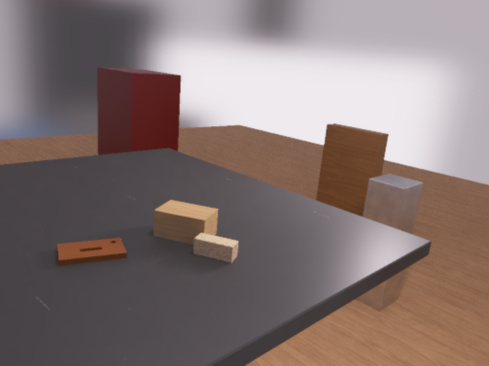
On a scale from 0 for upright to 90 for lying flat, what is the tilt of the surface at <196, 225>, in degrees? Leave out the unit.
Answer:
0
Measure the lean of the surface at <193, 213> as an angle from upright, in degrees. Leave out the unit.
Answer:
89
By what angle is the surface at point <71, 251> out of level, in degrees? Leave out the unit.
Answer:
0
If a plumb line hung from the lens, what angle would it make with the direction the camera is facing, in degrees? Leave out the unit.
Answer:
74
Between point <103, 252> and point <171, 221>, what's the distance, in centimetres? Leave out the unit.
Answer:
12
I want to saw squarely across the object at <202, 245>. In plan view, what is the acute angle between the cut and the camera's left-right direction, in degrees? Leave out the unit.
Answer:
72
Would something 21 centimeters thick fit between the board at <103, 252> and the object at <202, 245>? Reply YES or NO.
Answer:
NO
